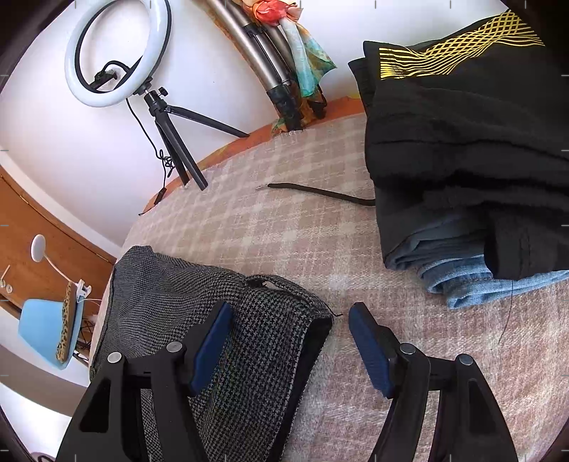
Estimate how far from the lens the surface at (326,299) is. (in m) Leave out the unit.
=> 0.135
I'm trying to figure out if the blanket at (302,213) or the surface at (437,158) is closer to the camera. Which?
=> surface at (437,158)
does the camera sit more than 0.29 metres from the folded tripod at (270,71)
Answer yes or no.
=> no
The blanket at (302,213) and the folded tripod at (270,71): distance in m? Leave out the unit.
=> 0.184
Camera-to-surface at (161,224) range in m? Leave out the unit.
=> 0.375
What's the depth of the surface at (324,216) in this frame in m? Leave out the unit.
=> 0.170
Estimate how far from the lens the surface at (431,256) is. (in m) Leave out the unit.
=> 0.082
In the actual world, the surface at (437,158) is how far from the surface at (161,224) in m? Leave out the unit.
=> 0.433
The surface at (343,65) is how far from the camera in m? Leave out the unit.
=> 0.225
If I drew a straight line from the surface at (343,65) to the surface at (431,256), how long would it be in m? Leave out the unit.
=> 0.297
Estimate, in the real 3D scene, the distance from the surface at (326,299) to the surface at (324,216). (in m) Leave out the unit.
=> 0.067
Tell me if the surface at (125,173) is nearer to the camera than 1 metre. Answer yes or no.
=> yes
